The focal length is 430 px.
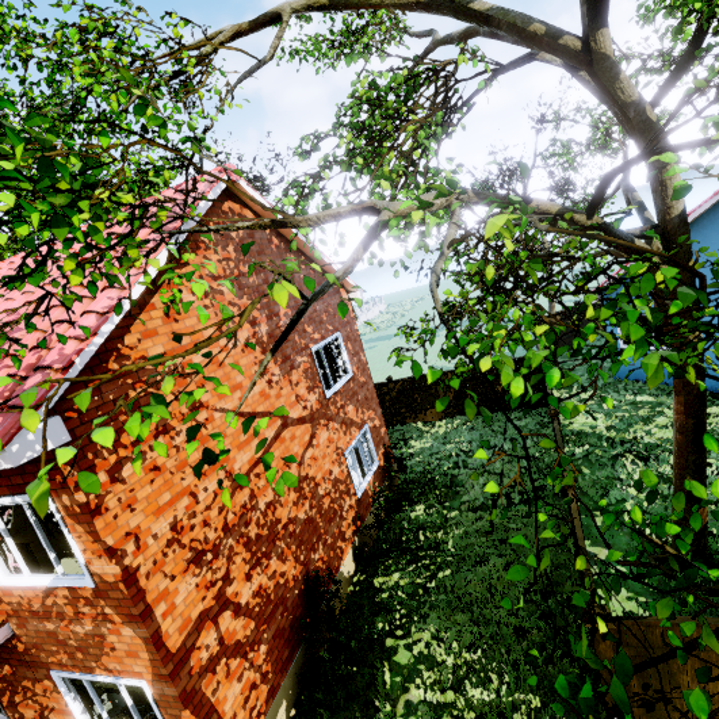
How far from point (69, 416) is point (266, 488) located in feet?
12.9

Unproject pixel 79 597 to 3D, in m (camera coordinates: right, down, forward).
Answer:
(-3.78, 3.23, 5.82)

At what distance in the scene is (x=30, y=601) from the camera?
626 cm

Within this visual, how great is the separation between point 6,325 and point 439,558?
1012cm

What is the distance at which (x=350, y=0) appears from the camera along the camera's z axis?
712cm

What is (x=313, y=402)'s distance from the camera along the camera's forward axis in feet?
34.9

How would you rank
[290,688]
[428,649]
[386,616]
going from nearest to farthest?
[290,688]
[428,649]
[386,616]

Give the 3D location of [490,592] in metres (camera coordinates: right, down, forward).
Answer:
(2.89, 5.14, 9.25)

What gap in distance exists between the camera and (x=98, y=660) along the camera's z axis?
6.14 meters

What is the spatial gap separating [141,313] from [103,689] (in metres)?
6.77

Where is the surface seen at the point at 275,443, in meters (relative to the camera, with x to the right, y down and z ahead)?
(-1.72, 1.75, 8.90)

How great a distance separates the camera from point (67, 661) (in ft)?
21.1

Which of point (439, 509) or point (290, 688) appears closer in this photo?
point (290, 688)

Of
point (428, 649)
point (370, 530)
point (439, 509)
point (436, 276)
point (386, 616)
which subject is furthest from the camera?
point (439, 509)

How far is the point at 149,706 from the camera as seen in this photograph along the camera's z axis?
6.97 metres

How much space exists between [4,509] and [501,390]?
16225 millimetres

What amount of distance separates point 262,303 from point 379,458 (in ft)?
22.4

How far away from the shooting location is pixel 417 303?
71.1m

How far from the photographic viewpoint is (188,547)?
641 cm

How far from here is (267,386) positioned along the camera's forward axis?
9032mm

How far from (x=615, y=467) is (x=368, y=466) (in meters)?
7.18

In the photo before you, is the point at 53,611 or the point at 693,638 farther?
the point at 53,611
